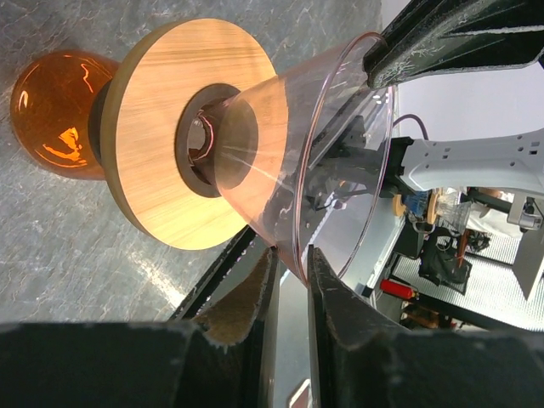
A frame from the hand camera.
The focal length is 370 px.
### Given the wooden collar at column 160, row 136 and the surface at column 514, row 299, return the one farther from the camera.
surface at column 514, row 299

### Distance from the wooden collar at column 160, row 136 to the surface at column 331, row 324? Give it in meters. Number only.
0.126

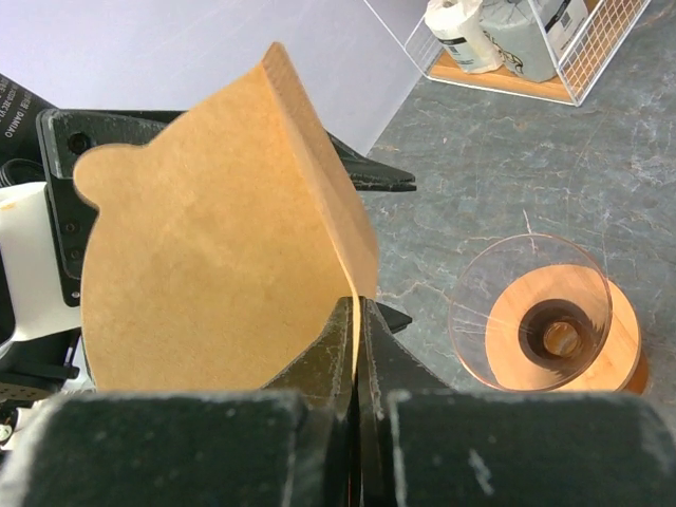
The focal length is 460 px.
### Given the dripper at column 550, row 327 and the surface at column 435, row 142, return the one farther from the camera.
surface at column 435, row 142

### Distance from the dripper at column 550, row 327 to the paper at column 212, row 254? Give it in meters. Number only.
0.321

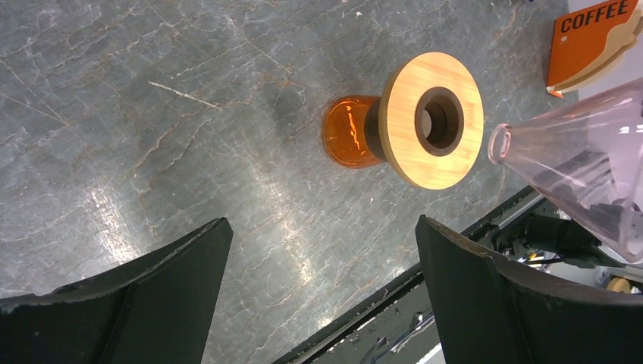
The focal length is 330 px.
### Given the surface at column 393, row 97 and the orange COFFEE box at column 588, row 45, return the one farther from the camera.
orange COFFEE box at column 588, row 45

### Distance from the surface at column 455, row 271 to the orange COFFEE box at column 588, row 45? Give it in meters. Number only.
0.658

